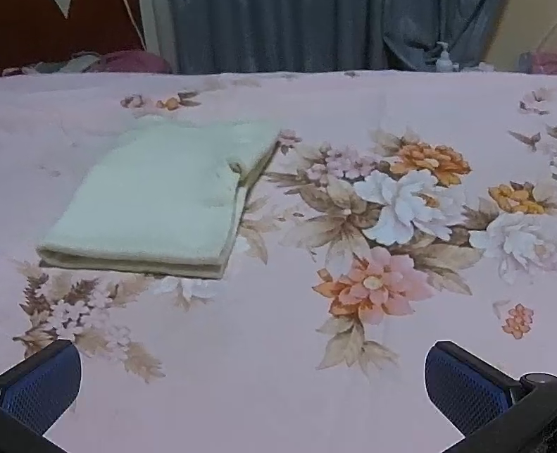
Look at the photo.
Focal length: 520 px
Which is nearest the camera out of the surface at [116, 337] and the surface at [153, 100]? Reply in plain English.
Looking at the surface at [116, 337] and the surface at [153, 100], the camera sits closer to the surface at [116, 337].
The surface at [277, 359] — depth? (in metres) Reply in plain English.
Relative to the camera, the surface at [277, 359] sits at a depth of 0.332m.
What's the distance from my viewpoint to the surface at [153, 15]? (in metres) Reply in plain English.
The picture puts the surface at [153, 15] at a depth of 1.822m.
